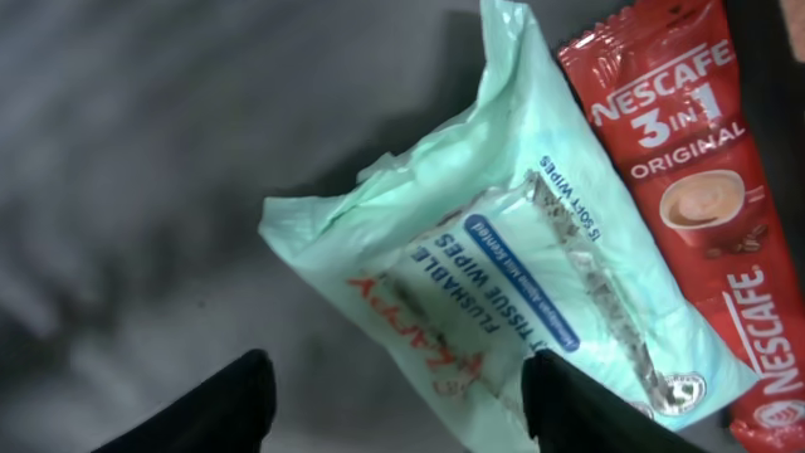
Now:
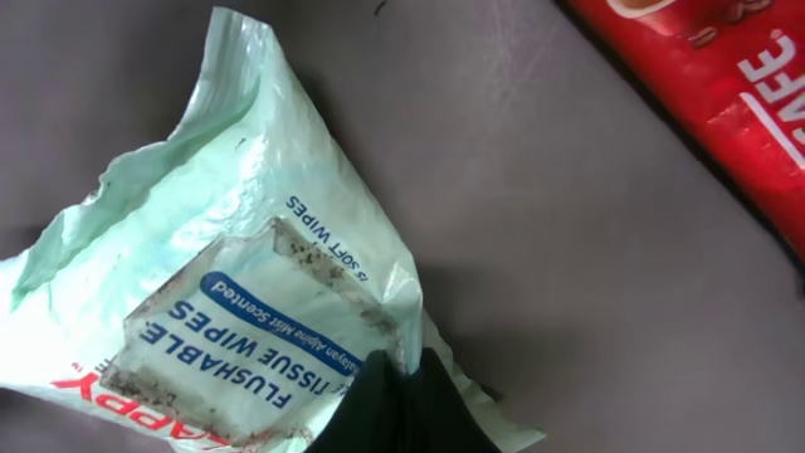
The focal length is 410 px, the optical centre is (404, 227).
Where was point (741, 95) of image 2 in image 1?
[723, 293]
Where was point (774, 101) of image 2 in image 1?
[741, 303]
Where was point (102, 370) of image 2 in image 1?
moved
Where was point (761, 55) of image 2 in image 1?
[743, 275]
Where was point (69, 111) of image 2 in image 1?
[232, 157]
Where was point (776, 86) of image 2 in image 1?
[746, 295]
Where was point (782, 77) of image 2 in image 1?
[751, 292]
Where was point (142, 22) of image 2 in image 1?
[322, 114]
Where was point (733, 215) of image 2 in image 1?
hidden
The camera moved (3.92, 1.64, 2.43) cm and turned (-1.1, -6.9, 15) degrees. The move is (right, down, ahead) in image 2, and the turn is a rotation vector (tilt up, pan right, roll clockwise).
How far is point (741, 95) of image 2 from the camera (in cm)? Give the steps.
Same point in image 1: (723, 293)
Lens distortion: small
Corrected for the turn = (723, 293) rotated by (1.1, 6.9, -15) degrees = (816, 191)
Parallax in y = 191 - 95 = 96 px
Pixels from centre = 191 - 227 = -36 px
Depth = (focal length * move down - pixels from centre * move ahead) / parallax = (410 * 1.64 - (-36) * 2.43) / 96 = (672.4 - (-87.48)) / 96 = 759.88 / 96 = 7.9 cm
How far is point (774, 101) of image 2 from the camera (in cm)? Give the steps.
Same point in image 1: (741, 303)
Lens distortion: small
Corrected for the turn = (741, 303) rotated by (1.1, 6.9, -15) degrees = (841, 196)
Parallax in y = 196 - 101 = 95 px
Pixels from centre = 196 - 227 = -31 px
Depth = (focal length * move down - pixels from centre * move ahead) / parallax = (410 * 1.64 - (-31) * 2.43) / 95 = (672.4 - (-75.33)) / 95 = 747.73 / 95 = 7.9 cm
